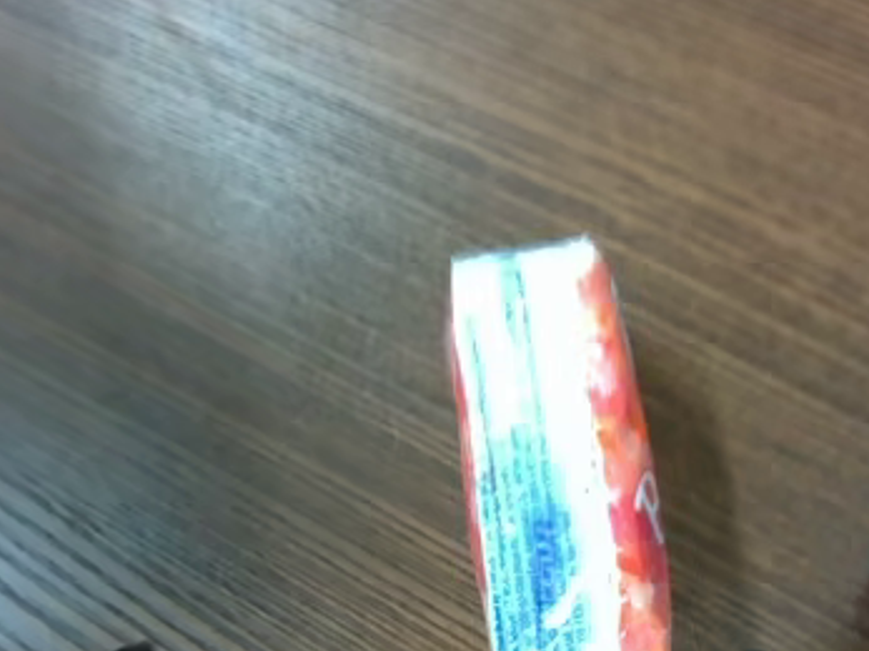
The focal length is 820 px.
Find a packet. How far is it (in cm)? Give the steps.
Pixel: (564, 529)
Edge pixels: (467, 489), (649, 466)
Size in pixels = sqrt((649 - 467)^2 + (489 - 466)^2) = 183 px
True size ≈ 2.8 cm
Depth = focal length * true size / size in pixels = 820 * 2.8 / 183 = 12.5 cm
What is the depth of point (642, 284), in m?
0.179
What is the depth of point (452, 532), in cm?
18.3
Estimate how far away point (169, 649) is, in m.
0.192
